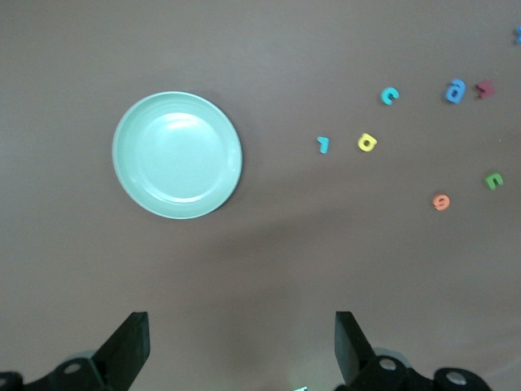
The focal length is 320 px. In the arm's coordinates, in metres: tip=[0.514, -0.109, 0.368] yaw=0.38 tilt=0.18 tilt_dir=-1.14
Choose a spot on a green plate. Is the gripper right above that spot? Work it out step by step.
Green plate: at (177, 155)
Going straight down, the gripper lands at: (254, 176)
Gap right in the image: about -0.123 m
Gap up in the image: about 0.038 m
Image right, in the arm's axes = (cos(yaw), sin(yaw)) = (cos(0.38), sin(0.38)) = (0.929, 0.371)
Image up, in the arm's axes = (-sin(yaw), cos(yaw)) = (-0.371, 0.929)
Move = gap right * image right + gap up * image up = -0.123 * (0.929, 0.371) + 0.038 * (-0.371, 0.929) = (-0.128, -0.010) m
Target = tip + move = (0.514, -0.109) + (-0.128, -0.010) = (0.386, -0.119) m
Length of the move = sqrt((-0.128)^2 + (-0.010)^2) = 0.128 m
Lined up (within 0.02 m)? 0.128 >= 0.02, so no
